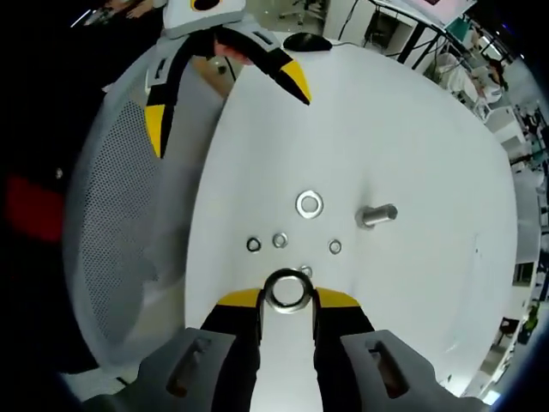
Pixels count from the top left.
**Question:** camera to the small washer located at (310, 205) distance pls
I need it in mm.
**Answer:** 234 mm

**Question:** I'm curious how wide the small washer located at (310, 205) is. I need it in mm.
**Answer:** 36 mm

